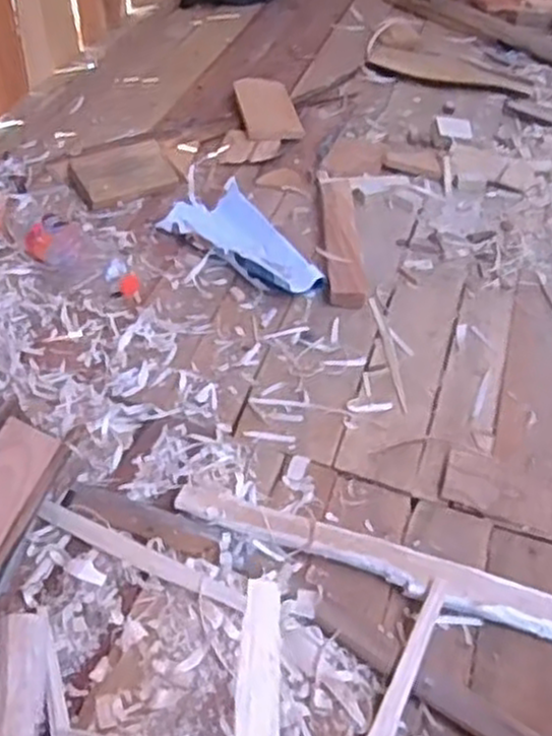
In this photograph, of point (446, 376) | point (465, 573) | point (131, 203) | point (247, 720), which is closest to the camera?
point (247, 720)

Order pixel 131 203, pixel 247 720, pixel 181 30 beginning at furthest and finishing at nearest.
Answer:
pixel 181 30 > pixel 131 203 > pixel 247 720

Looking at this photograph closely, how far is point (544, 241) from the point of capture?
123.4 cm

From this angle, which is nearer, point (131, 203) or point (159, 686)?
point (159, 686)

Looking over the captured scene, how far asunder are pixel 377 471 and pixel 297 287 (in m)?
0.296

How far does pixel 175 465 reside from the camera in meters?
0.862

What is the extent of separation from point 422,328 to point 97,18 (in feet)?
3.085

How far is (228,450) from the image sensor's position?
2.905 ft

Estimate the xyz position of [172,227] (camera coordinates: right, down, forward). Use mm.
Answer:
(-151, -205, 1151)

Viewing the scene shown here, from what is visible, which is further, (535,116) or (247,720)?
(535,116)

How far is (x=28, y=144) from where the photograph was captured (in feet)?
4.190

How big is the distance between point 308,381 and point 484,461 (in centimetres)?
22.5

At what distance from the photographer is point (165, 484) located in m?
0.842

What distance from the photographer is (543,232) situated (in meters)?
1.243

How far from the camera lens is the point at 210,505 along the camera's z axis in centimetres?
81.2

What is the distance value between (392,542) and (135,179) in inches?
27.92

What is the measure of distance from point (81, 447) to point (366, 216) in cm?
60.0

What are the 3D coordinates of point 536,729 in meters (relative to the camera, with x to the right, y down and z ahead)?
(0.227, 0.316, 0.712)

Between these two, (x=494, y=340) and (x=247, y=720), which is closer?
(x=247, y=720)

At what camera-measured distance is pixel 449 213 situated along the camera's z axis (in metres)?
1.262

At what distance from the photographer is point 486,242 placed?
121.7 cm

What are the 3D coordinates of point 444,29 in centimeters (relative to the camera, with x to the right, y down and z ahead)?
(36.5, -73.5, 173.9)

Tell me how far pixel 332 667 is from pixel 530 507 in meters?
0.303
